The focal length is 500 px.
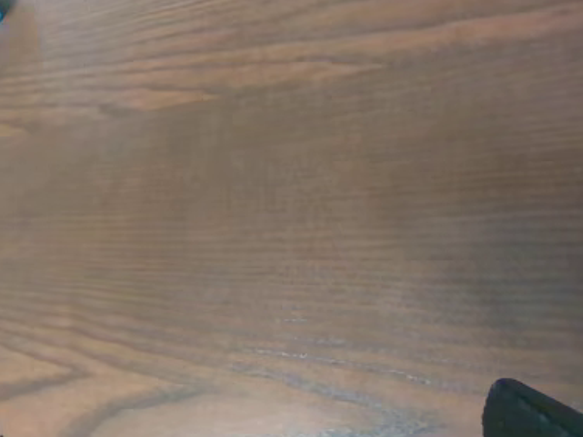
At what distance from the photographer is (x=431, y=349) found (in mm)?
220

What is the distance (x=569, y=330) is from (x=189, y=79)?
0.843 feet

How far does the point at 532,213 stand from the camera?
226mm

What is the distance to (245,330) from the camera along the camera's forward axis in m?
0.255

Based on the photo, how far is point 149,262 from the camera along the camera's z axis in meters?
0.293

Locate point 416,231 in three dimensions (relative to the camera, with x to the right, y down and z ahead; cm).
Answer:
(5.7, 0.6, 24.2)

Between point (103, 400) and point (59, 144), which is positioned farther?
point (59, 144)

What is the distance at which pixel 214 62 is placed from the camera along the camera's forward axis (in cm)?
33.2

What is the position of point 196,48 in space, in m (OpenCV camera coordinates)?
(-0.066, -0.116, 0.344)

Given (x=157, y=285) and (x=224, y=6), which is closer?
(x=157, y=285)

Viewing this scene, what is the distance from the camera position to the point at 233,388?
246 mm

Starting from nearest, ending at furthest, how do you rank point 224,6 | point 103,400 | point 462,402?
point 462,402 → point 103,400 → point 224,6

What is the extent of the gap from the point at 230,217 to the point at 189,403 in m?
0.103

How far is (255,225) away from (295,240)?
26 mm

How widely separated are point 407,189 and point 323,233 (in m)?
0.045

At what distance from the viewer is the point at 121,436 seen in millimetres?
259

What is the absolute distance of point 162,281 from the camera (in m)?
0.285

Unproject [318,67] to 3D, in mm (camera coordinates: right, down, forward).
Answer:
(15, -87, 298)

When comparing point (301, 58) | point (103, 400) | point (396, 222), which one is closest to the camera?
point (396, 222)

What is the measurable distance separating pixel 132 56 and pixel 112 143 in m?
0.073

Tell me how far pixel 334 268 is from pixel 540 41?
0.143m

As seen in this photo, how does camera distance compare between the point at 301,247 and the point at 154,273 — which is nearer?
the point at 301,247

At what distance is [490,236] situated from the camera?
0.750 ft
